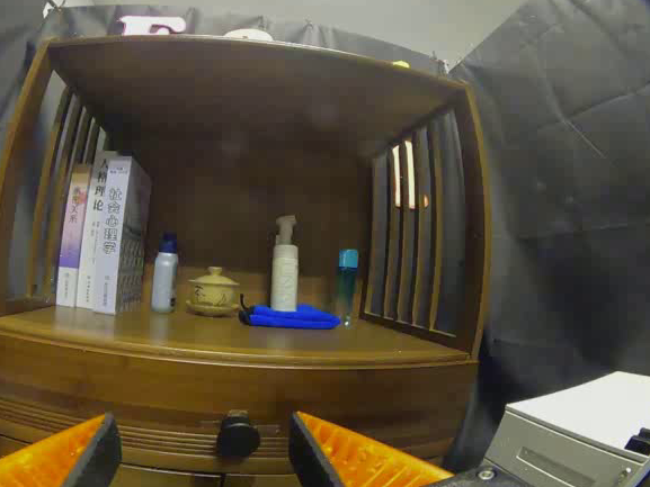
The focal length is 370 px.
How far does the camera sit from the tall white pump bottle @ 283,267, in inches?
Estimated at 23.9 inches.
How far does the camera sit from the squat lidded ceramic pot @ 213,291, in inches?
Estimated at 20.9 inches.
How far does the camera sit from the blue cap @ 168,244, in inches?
Estimated at 20.4 inches.
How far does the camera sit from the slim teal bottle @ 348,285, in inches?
Estimated at 25.0 inches.
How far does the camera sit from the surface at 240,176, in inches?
Estimated at 26.9 inches.
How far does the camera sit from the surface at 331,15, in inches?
Estimated at 66.2 inches.
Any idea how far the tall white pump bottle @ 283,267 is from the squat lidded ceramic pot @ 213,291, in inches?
Best guess: 5.1 inches.
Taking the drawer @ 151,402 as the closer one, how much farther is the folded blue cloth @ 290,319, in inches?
Just about 9.5 inches.
